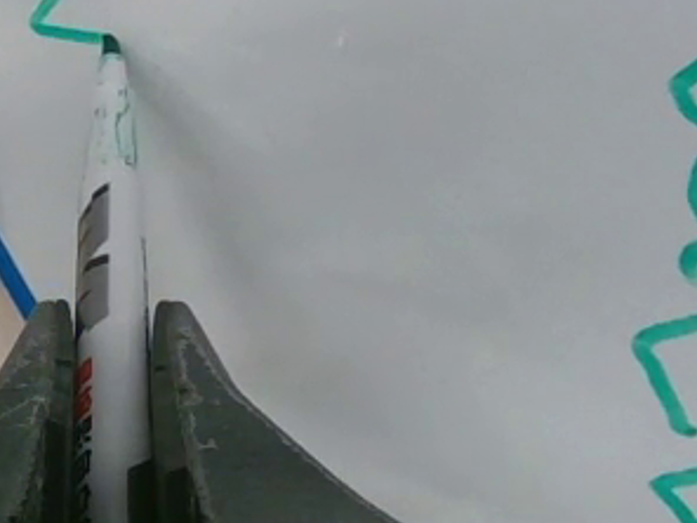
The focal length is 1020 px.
Between point (476, 187) and point (114, 446), the one closer to the camera is point (114, 446).
Straight-line distance, point (243, 446) to point (290, 354): 10 cm.
The camera sees point (243, 446) at a depth of 9 cm.
The depth of point (137, 257) is 14 cm.
The camera sees point (83, 140) at a depth of 19 cm.
The range from the camera to point (665, 241) is 16 cm.
The distance between the lens and point (290, 354) is 19 cm.
Point (137, 257) and point (83, 140) are 5 cm apart.
